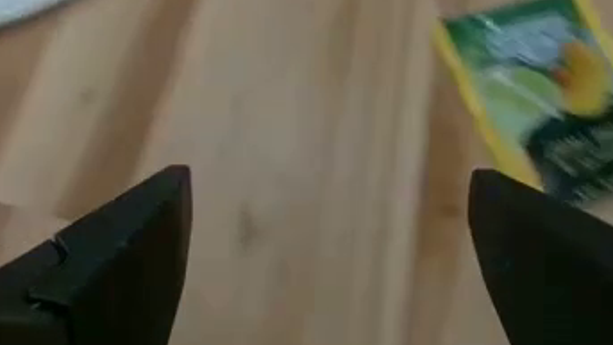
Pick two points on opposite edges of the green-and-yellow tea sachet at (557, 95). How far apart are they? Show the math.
Real span ≈ 7.6 cm
Edge pixels: (512, 4), (607, 194)
Apparent span = sqrt((607 - 512)^2 + (194 - 4)^2) = 212 px
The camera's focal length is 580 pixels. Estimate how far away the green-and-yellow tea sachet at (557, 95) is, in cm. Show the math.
Distance = focal length * real span / apparent span = 580 * 7.6 / 212 = 20.8 cm
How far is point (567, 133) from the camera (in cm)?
19.7
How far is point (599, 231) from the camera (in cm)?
8.0
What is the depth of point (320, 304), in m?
0.17
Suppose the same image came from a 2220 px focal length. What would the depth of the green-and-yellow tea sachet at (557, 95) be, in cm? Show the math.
Distance = focal length * real span / apparent span = 2220 * 7.6 / 212 = 79.6 cm
